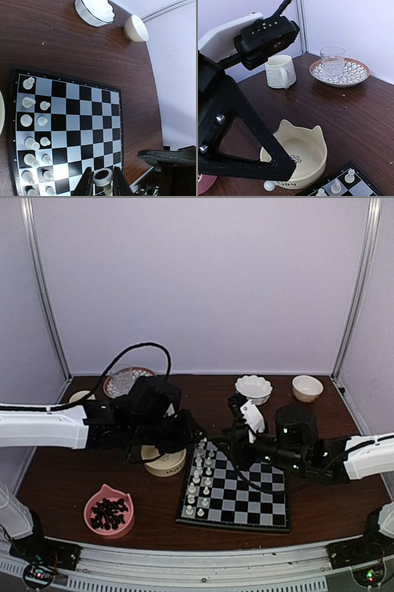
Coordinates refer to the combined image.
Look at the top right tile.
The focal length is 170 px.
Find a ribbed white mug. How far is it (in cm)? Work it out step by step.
Pixel: (279, 72)
Endpoints: (265, 73), (294, 70)
Apparent span = √((294 - 265)² + (73 - 70)²) = 29 px
Real span ≈ 9.5 cm
Depth = focal length · real span / apparent span = 170 · 9.5 / 29 = 55.7 cm
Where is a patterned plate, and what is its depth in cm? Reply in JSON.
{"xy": [355, 73], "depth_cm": 56.1}
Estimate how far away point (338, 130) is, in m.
0.39
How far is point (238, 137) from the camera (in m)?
0.41
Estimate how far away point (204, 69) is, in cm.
8.3
